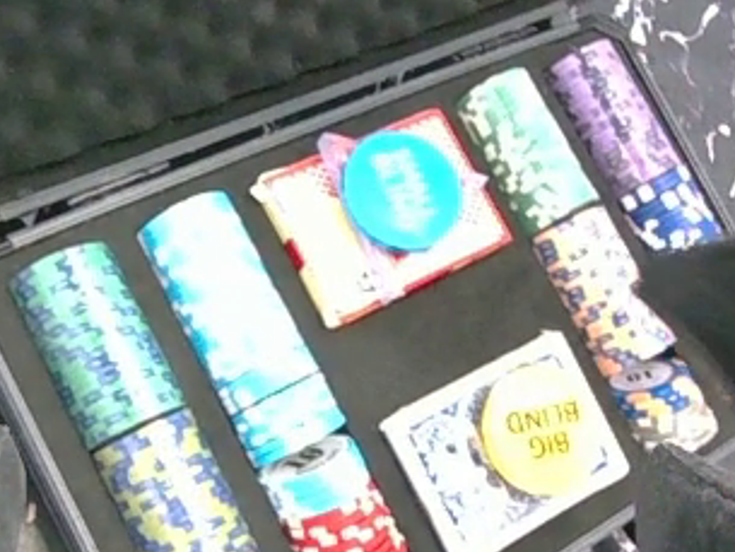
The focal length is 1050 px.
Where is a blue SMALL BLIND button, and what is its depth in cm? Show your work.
Position in the image: (413, 186)
Endpoints: (357, 147), (445, 236)
Span in pixels = √((445 − 357)² + (236 − 147)²) = 125 px
True span ≈ 4.9 cm
Distance from the camera = focal length × true span ÷ span in pixels = 1050 × 4.9 ÷ 125 = 41.2 cm
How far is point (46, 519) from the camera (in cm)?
41.0
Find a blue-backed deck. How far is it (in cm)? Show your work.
Position in the image: (449, 456)
Endpoints: (468, 375), (546, 522)
Span in pixels = √((546 − 468)² + (522 − 375)²) = 166 px
True span ≈ 6.6 cm
Distance from the camera = focal length × true span ÷ span in pixels = 1050 × 6.6 ÷ 166 = 41.7 cm
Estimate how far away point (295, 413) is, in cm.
38.1
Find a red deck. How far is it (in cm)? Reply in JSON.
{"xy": [314, 239], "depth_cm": 40.9}
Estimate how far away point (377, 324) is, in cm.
41.7
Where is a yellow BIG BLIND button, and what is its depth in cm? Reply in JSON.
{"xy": [541, 425], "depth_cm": 40.5}
